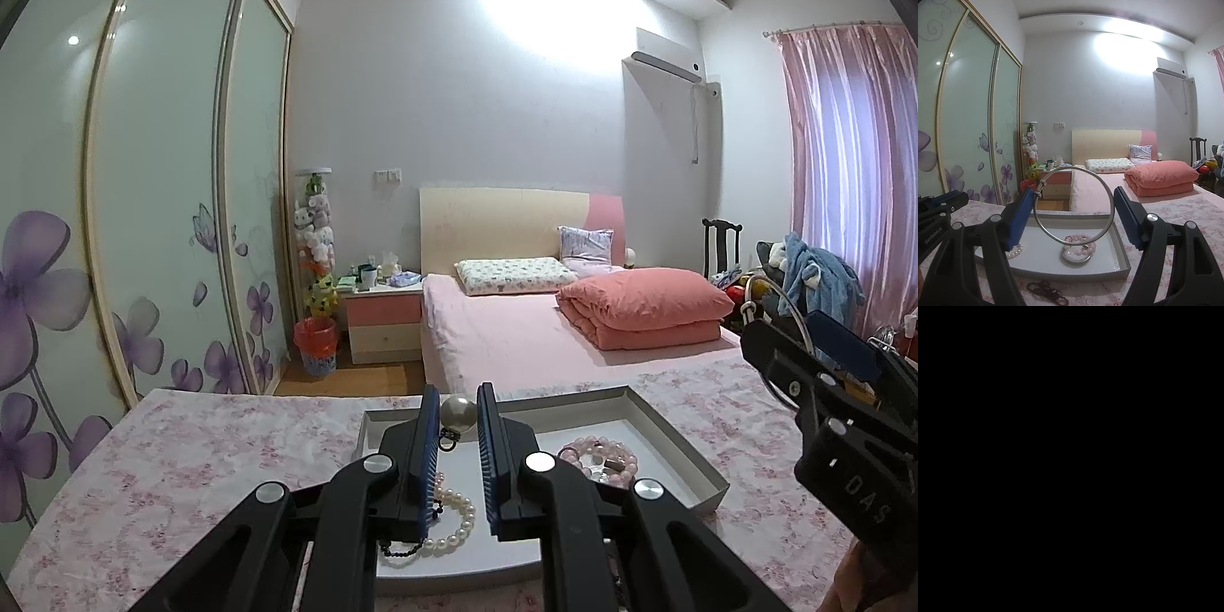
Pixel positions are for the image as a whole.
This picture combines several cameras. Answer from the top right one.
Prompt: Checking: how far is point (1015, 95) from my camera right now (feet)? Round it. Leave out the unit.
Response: 7

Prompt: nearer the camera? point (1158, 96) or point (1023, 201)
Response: point (1023, 201)

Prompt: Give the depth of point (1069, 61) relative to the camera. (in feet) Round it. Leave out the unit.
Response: 7

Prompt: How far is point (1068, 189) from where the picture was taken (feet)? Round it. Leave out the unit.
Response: 7

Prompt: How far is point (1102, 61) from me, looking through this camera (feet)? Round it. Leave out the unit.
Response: 7

